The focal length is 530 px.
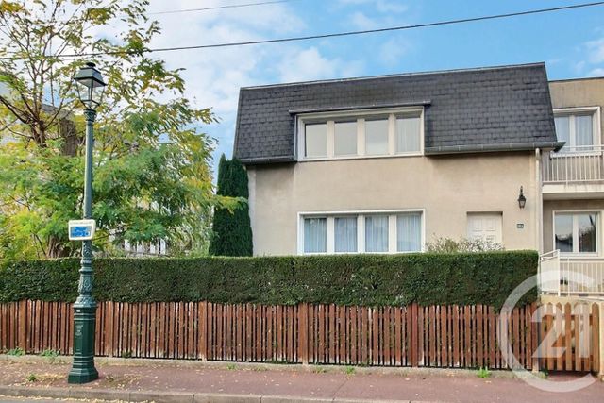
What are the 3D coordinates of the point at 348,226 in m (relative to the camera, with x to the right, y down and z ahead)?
(1.36, 0.74, 15.38)

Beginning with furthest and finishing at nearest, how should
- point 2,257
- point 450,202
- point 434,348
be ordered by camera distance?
1. point 450,202
2. point 2,257
3. point 434,348

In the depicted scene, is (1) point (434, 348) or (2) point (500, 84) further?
(2) point (500, 84)

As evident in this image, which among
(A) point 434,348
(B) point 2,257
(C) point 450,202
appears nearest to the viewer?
(A) point 434,348

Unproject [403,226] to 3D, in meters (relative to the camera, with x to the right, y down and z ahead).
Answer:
(2.86, 0.72, 14.94)

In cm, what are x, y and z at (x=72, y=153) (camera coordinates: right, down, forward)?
(-545, -114, 1255)

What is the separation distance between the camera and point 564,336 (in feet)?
27.8

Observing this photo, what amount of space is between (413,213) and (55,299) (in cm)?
928

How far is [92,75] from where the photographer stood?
8.49m

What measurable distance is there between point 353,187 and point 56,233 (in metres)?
7.98

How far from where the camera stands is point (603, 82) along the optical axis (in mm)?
15789

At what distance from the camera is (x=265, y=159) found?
1541cm

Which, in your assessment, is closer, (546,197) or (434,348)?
(434,348)

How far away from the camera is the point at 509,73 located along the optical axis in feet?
48.5

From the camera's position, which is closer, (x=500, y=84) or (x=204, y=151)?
(x=204, y=151)

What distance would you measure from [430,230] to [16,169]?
32.9ft

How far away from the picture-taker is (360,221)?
599 inches

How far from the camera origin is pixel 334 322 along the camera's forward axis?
923 cm

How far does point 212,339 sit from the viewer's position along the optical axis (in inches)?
381

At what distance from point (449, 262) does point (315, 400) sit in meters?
3.26

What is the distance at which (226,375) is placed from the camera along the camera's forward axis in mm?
8945

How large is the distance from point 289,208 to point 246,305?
245 inches

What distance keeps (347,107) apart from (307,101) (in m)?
1.42
